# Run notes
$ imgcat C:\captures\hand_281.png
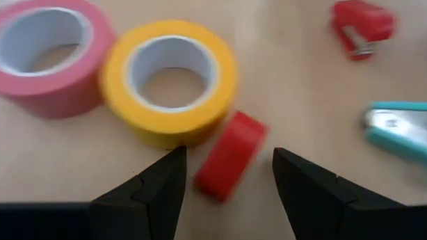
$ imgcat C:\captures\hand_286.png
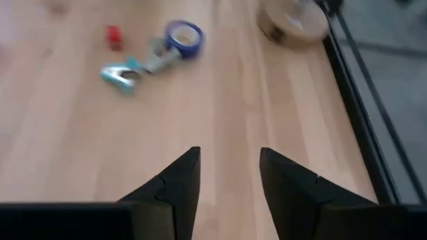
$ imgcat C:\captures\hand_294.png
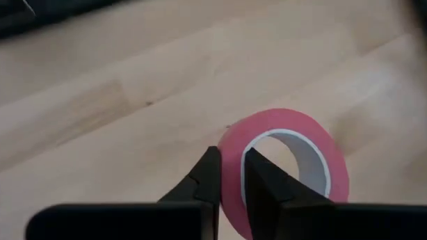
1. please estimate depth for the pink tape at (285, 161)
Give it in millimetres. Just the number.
228
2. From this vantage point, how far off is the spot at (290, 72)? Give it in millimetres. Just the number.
238
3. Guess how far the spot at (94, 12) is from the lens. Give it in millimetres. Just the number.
194
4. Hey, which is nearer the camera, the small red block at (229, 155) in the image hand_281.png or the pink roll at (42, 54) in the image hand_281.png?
small red block
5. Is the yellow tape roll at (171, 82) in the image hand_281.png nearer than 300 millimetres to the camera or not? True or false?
True
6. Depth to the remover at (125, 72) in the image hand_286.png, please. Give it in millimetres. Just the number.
310
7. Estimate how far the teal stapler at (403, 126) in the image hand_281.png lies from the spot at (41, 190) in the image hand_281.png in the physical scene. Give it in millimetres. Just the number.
168
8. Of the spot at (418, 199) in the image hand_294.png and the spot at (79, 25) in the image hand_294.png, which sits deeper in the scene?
spot at (418, 199) in the image hand_294.png
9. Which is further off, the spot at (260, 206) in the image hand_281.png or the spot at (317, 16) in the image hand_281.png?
spot at (317, 16) in the image hand_281.png
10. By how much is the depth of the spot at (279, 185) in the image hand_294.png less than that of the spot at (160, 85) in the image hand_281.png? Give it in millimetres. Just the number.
52
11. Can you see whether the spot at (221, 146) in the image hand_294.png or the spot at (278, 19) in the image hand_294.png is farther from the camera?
spot at (278, 19) in the image hand_294.png
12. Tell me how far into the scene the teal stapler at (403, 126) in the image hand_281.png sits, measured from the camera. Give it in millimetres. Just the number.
108
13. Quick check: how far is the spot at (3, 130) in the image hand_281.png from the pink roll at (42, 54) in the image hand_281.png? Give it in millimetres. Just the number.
44
